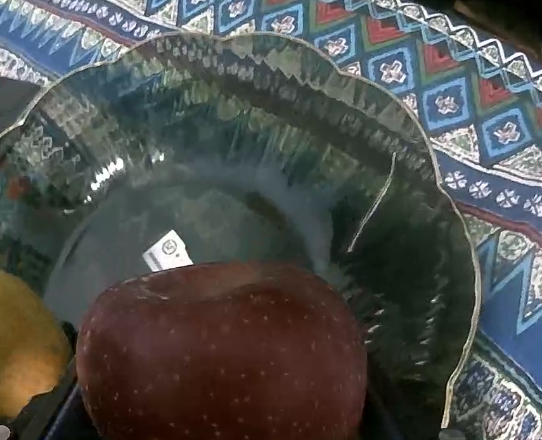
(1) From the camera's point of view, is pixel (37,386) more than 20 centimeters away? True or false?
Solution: false
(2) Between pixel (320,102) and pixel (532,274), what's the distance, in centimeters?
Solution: approx 11.2 centimeters
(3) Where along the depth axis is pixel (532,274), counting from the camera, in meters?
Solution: About 0.132 meters from the camera.
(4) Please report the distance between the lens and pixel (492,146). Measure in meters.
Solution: Estimated at 0.172 meters.
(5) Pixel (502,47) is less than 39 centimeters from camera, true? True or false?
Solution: true
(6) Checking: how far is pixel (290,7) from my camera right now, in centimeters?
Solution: Somewhere near 22.5 centimeters.
